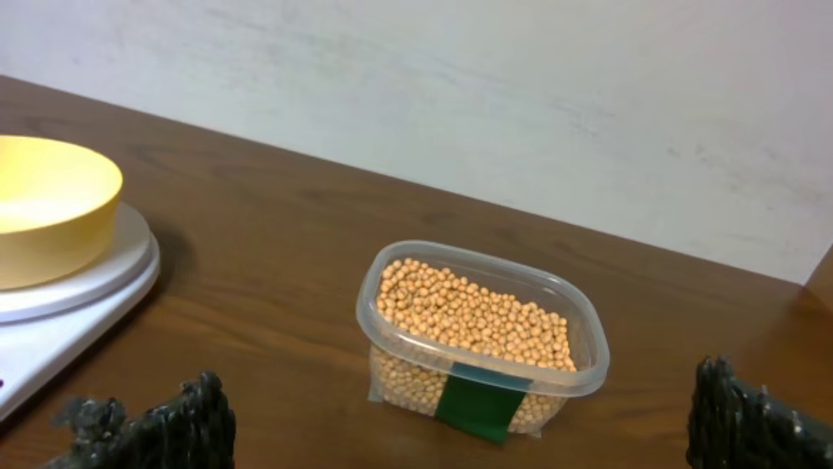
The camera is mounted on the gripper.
Q1. What is the forward (approach-axis) distance from the jaw tips to the container near (406,354) (millimeters)?
A1. ~134mm

Q2. What is the remaining forward travel for the fingers to reach the pale yellow bowl near (61,180) (millimeters)?
A2. ~222mm

Q3. left shift needed to align gripper with the white scale near (59,314)? (yes/no)
A3. yes

Q4. need to line the fingers up with the pale yellow bowl near (61,180), which way, left or right?
A4. left

Q5. fingertips to the white scale near (59,314), forward component along the tool axis only (millimeters)?
A5. ~153mm

Q6. Estimate how far the container near (406,354) sits to the left or right of the gripper tips. Use millimeters.
A6. left: 25mm

